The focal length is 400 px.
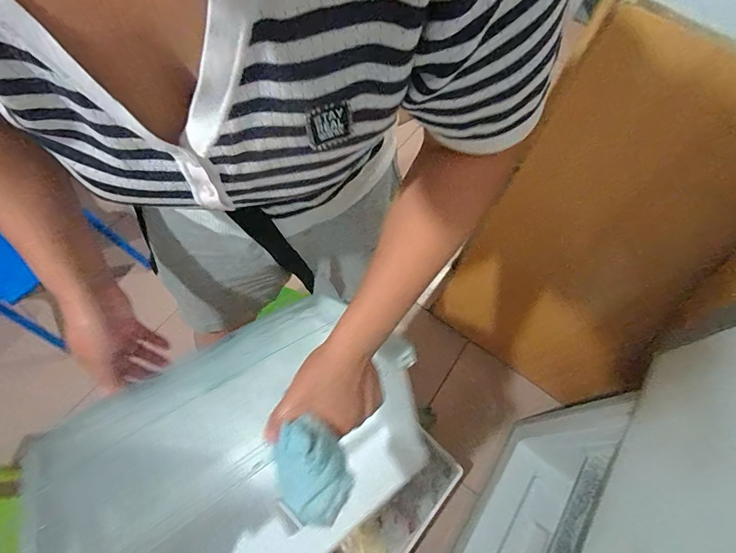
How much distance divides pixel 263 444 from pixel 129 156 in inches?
17.50

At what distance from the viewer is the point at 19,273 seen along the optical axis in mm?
1047

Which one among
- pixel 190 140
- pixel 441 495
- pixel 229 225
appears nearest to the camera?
pixel 190 140

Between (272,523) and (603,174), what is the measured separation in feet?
2.300

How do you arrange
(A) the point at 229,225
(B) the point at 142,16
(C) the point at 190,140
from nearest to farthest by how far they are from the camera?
(B) the point at 142,16
(C) the point at 190,140
(A) the point at 229,225

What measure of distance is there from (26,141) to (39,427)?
151.6cm

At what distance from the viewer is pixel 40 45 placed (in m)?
0.188

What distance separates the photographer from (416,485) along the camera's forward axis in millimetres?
973

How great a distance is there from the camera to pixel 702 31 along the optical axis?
0.411 metres

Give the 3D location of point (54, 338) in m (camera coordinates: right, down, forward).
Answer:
(-0.888, 0.175, 1.118)

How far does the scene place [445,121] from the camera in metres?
0.275

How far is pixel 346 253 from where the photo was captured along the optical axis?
0.611 metres

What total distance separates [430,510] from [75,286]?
0.888 metres

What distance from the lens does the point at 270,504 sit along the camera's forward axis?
0.523 meters

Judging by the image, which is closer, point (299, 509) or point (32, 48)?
point (32, 48)

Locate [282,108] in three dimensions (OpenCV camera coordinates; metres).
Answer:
(-0.051, -0.100, 0.235)

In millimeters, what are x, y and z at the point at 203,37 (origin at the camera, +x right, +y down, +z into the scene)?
(-80, -115, 191)

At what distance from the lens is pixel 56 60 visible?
0.196 m

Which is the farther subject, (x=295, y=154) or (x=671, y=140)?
(x=671, y=140)

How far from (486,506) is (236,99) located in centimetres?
110.5

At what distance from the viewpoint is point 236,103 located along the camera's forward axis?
229 millimetres

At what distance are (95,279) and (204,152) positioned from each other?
9.90 inches
